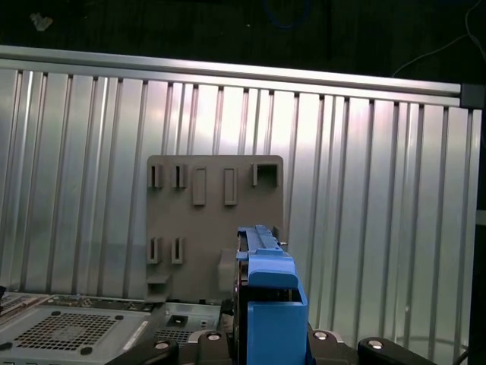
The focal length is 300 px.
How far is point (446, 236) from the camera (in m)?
0.467
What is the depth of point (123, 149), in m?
0.464
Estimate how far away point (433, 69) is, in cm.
129.7
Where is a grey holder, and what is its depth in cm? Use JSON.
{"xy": [201, 197], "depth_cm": 45.0}
